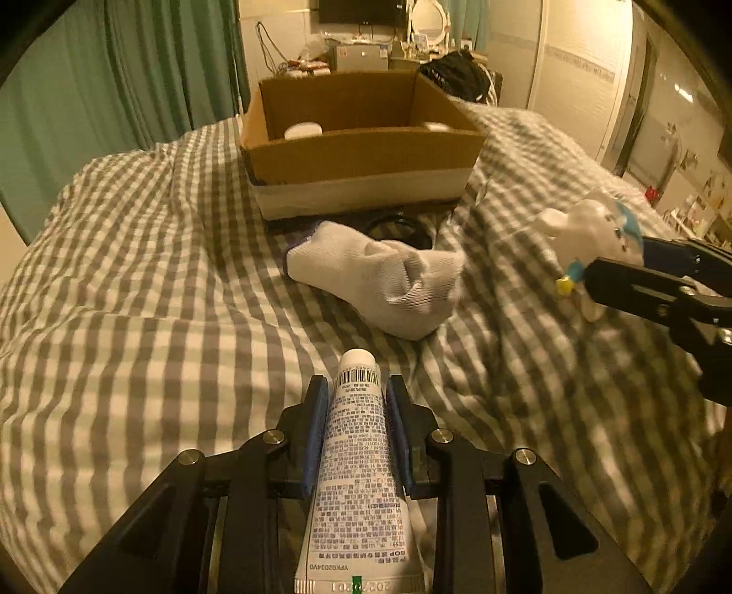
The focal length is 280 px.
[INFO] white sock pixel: (379, 278)
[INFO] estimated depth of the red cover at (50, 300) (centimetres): not in frame
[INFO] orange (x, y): orange not visible
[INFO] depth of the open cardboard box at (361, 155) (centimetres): 20.6
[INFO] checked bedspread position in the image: (137, 273)
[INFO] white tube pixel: (357, 462)
